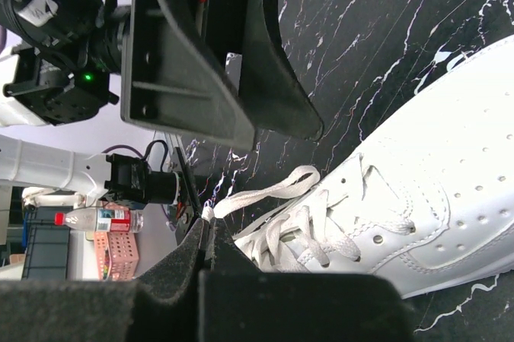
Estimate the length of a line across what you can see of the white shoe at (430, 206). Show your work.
Physical size ≈ 8.3 cm
Edge pixels: (383, 124), (473, 279)
Apparent size = √((473 - 383)² + (279 - 124)²) = 179 px
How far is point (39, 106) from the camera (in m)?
0.304
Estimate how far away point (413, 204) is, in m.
0.134
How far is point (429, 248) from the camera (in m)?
0.134
